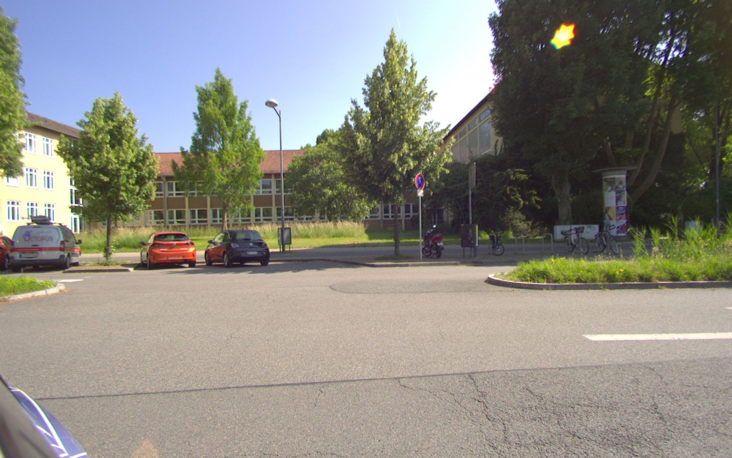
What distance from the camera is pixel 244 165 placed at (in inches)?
1358

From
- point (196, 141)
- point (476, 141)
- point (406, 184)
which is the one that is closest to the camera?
point (406, 184)

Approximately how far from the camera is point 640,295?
7060 mm

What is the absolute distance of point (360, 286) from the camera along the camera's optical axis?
860 cm

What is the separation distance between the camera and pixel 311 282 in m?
9.50

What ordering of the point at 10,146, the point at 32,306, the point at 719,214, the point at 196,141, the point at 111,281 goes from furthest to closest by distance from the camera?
the point at 196,141, the point at 719,214, the point at 111,281, the point at 10,146, the point at 32,306

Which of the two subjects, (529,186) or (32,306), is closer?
(32,306)

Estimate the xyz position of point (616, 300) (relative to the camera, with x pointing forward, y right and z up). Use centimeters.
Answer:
(665, 418, -115)

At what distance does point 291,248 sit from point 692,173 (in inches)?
1166

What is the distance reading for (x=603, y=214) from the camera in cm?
2654

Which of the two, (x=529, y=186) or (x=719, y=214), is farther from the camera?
(x=529, y=186)

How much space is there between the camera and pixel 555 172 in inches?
964

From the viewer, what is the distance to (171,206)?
166 ft

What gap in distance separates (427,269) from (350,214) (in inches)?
893

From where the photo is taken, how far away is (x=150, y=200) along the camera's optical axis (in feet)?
56.0

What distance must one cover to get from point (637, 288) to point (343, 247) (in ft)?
56.5

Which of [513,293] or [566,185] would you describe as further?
[566,185]

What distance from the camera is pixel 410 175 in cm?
1507

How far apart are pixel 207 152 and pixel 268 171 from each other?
19.4m

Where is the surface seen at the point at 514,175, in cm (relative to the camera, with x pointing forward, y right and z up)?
(3016, 1132, 398)

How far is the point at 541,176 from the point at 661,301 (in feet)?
83.2

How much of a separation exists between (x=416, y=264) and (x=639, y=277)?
22.9 feet

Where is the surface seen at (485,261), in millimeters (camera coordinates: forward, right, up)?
(14781, 4434, -1168)
